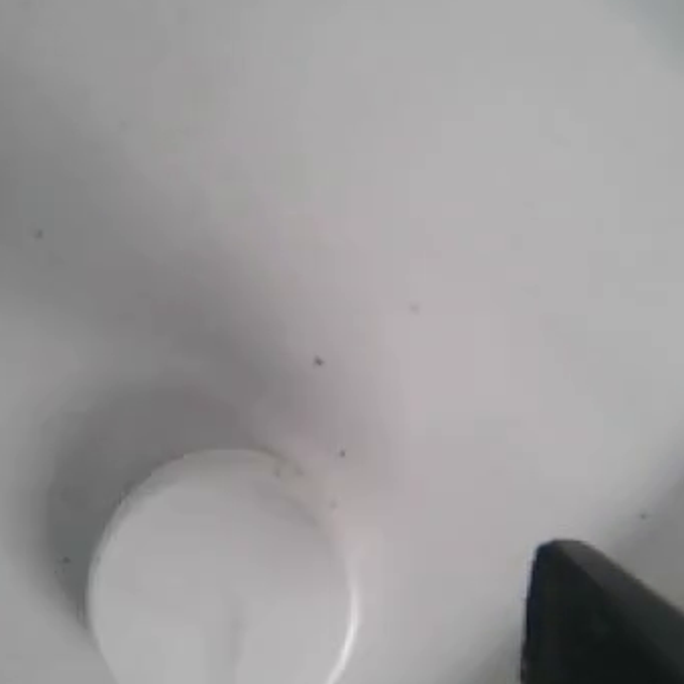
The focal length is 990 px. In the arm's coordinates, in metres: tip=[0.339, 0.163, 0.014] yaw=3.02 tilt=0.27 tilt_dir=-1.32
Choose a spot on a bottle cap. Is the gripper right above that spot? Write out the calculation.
Bottle cap: at (224, 590)
Where the gripper would land: (273, 536)
Gap right in the image ≈ -0.007 m
Gap up in the image ≈ -0.009 m
Image right, in the arm's axes = (cos(yaw), sin(yaw)) = (cos(3.02), sin(3.02)) = (-0.993, 0.121)
Image up, in the arm's axes = (-sin(yaw), cos(yaw)) = (-0.121, -0.993)
Move = gap right × image right + gap up × image up = -0.007 × (-0.993, 0.121) + (-0.009) × (-0.121, -0.993) = (0.008, 0.008) m
New position = tip + move = (0.339, 0.163) + (0.008, 0.008) = (0.347, 0.171) m
Distance to move = √(0.008² + 0.008²) = 0.011 m
Lined up (within 0.02 m)? 0.011 < 0.02, so yes
